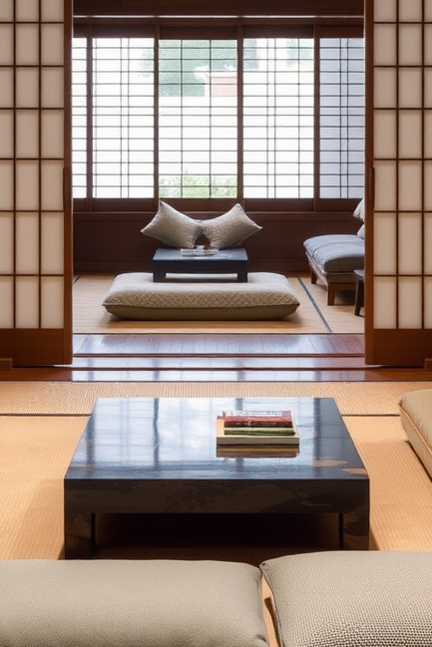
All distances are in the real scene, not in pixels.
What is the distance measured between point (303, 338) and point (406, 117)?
1.66 meters

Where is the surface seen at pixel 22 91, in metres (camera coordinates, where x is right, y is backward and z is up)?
(-1.12, -5.76, 1.34)

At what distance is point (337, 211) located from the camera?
978cm

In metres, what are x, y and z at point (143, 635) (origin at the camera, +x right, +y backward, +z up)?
(-0.17, -2.43, -0.70)

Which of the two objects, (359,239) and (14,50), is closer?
(14,50)

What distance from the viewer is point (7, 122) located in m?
5.79

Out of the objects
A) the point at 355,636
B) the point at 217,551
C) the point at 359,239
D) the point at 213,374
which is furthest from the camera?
the point at 359,239

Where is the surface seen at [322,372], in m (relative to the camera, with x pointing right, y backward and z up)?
(0.59, -5.72, -0.26)

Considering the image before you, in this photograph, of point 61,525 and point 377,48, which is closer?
point 61,525

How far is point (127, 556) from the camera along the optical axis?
127 inches

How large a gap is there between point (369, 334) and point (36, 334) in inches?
75.5

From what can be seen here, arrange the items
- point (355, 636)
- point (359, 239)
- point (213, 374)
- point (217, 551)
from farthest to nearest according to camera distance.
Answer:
1. point (359, 239)
2. point (213, 374)
3. point (217, 551)
4. point (355, 636)

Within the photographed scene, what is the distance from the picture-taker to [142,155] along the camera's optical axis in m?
9.86

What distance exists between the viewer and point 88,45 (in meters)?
9.57

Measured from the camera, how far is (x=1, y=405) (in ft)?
16.5

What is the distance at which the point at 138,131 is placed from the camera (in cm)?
982

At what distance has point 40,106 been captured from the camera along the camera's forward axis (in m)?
5.77

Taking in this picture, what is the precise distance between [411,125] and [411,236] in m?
0.65

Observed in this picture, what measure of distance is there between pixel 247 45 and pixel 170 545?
7247mm

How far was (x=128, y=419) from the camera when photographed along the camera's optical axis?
3.86 meters

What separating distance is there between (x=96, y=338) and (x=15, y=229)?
1.12m

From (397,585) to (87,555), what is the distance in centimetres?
105

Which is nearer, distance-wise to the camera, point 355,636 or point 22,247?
point 355,636
